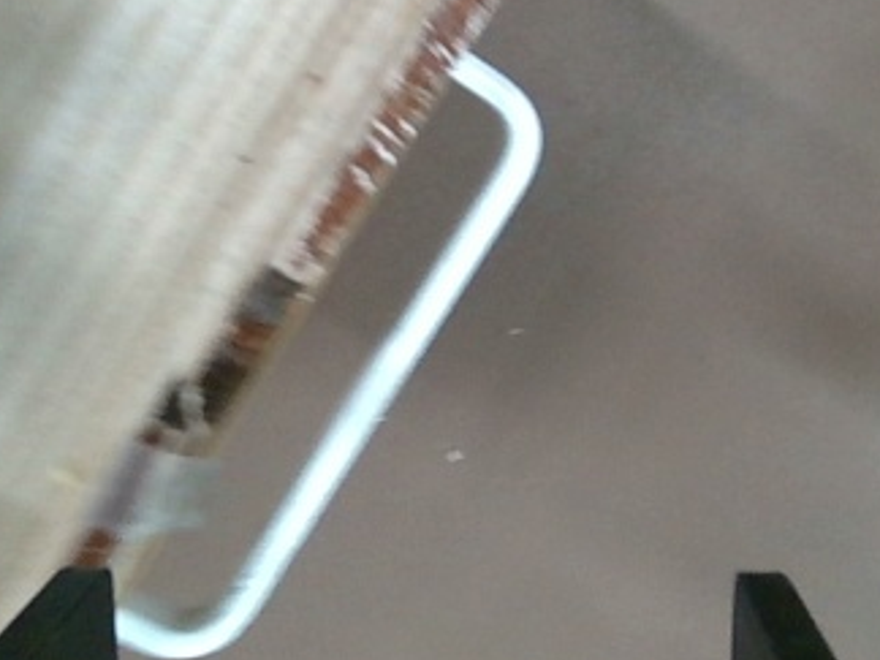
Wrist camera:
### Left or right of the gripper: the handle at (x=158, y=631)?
Left, no doubt.

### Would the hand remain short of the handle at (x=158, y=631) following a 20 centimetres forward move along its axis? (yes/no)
no

